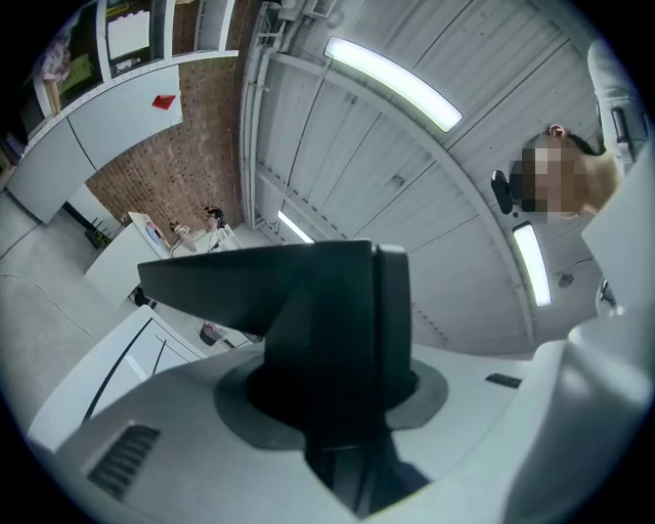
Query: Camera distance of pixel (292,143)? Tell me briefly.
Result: The camera sees pixel (292,143) at a depth of 2.09 m.
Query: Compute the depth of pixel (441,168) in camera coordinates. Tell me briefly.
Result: The distance from the camera to pixel (441,168) is 1.27 m.
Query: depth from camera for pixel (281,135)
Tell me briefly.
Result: The z-distance from the camera to pixel (281,135) is 2.06 m.
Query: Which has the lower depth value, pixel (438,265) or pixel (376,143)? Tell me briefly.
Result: Between pixel (438,265) and pixel (376,143), the lens is nearest to pixel (376,143).
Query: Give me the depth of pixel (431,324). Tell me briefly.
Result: The camera is separated from pixel (431,324) by 3.12 m.
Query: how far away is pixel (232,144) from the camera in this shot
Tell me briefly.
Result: In camera coordinates, pixel (232,144) has a depth of 2.02 m.
